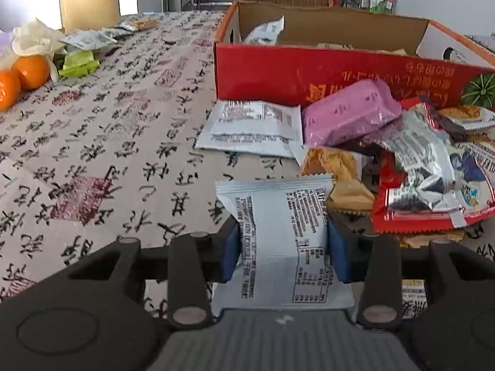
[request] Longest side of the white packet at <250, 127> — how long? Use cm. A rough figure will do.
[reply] 8 centimetres
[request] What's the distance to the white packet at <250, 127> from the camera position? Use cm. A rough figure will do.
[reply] 27 centimetres
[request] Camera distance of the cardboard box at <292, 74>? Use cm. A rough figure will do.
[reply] 29 centimetres
